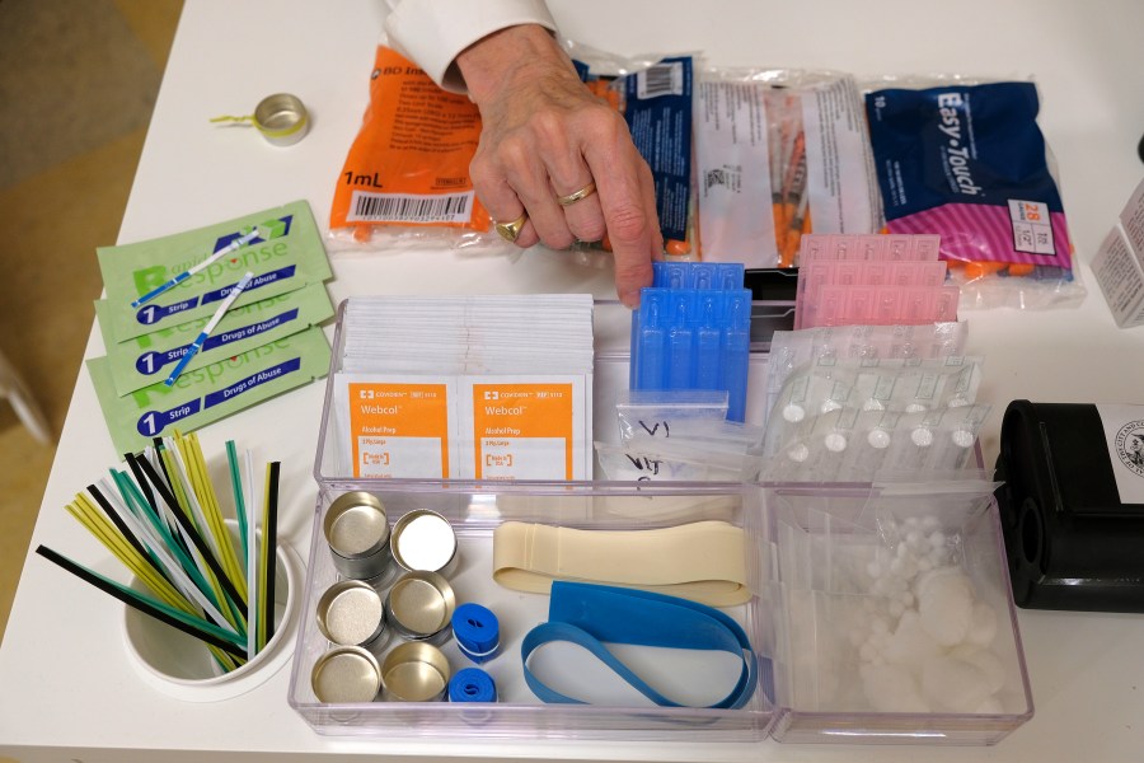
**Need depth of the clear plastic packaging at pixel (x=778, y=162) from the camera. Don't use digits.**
Thirty-one inches

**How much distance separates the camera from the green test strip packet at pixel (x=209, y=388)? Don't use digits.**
Twenty-nine inches

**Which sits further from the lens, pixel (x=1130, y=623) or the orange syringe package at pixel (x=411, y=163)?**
The orange syringe package at pixel (x=411, y=163)

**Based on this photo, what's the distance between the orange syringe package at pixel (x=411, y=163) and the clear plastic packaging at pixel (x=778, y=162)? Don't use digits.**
Eight inches

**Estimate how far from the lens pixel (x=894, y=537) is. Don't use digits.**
Twenty-six inches

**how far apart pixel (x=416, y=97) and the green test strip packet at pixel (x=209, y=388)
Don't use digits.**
Eight inches

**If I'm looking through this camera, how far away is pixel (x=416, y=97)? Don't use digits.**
Thirty-two inches

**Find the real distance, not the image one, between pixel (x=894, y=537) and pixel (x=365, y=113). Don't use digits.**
Fourteen inches

